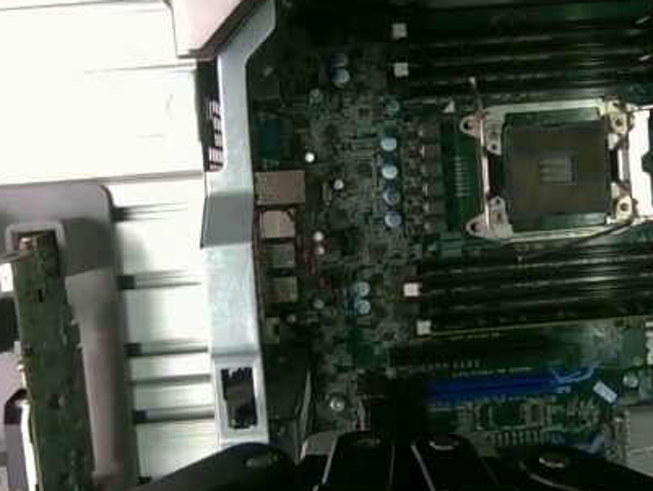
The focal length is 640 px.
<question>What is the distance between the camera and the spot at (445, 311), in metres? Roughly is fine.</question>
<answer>0.34 metres</answer>
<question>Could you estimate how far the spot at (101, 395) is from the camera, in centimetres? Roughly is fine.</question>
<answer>38 centimetres</answer>
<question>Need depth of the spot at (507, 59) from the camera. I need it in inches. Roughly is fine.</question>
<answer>13 inches</answer>
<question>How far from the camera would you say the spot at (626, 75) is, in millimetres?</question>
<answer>336 millimetres</answer>
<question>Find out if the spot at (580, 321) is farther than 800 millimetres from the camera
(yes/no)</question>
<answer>no</answer>
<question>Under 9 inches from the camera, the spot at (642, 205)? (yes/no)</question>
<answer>no</answer>
